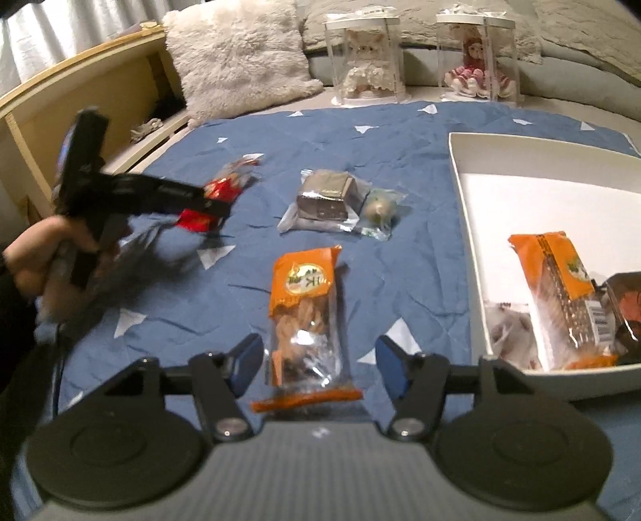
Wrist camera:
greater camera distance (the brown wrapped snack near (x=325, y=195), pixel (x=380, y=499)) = the brown wrapped snack near (x=325, y=195)
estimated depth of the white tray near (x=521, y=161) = 267 mm
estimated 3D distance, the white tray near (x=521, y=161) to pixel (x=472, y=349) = 242 mm
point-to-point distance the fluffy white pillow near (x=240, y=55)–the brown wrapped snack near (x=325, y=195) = 545 mm
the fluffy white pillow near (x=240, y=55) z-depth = 544 mm
